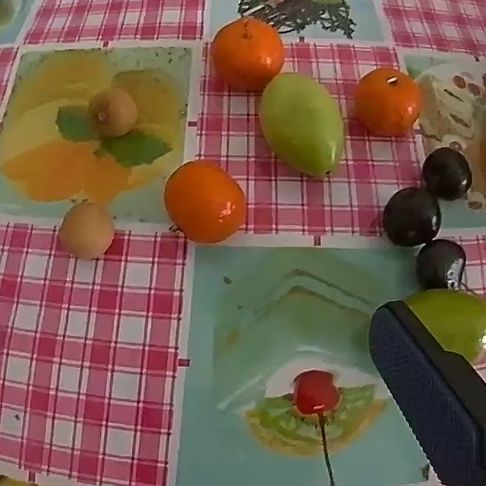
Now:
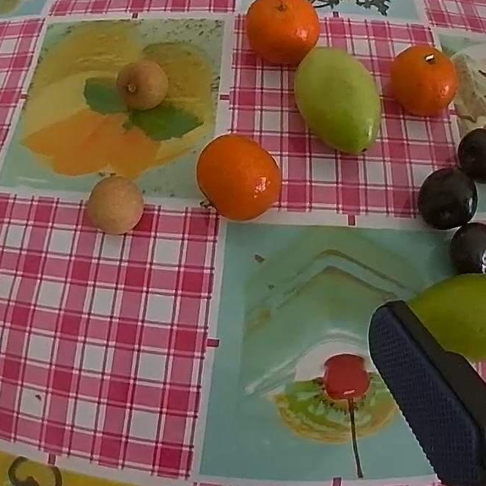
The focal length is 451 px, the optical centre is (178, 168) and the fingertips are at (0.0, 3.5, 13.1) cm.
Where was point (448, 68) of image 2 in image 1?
[411, 89]
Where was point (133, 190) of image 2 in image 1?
[103, 216]
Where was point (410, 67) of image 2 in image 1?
[374, 89]
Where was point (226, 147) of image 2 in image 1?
[193, 174]
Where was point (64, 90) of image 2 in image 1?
[38, 118]
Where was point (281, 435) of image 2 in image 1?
[254, 450]
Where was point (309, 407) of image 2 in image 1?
[281, 423]
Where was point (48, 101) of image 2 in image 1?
[22, 129]
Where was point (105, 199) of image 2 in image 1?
[77, 224]
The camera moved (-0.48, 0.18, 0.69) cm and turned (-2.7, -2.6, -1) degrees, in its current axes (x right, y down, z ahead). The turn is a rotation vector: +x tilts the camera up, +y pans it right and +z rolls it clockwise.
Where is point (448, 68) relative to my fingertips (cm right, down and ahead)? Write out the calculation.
Same point in image 1: (411, 89)
Lens distortion: too large to triangulate
Estimated depth ≈ 19.0 cm
Right of the camera ≈ 13.3 cm
Down from the camera ≈ -4.9 cm
Offset = (right, down, depth) - fingertips = (13.3, -4.9, 19.0) - (0.0, 3.5, 13.1) = (13.3, -8.4, 5.9) cm
Is that point where the fingertips would close? no
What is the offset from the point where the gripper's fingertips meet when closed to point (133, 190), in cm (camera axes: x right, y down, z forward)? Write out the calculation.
Same point in image 1: (103, 216)
Lens distortion: small
Corrected for the turn = (103, 216) rotated by (2.7, 2.6, 1) degrees = (124, 193)
Parallax in x = 124 - 133 = -9 px, too small to triangulate
Estimated depth ≈ 19.6 cm
Right of the camera = (x - centre x) · depth / focal length = (133 - 178) · 19.6 / 451 = -2.0 cm
Down from the camera = (y - centre y) · depth / focal length = (190 - 168) · 19.6 / 451 = 1.0 cm
Offset = (right, down, depth) - fingertips = (-2.0, 1.0, 19.6) - (0.0, 3.5, 13.1) = (-2.0, -2.5, 6.5) cm
Is that point where the fingertips would close? no
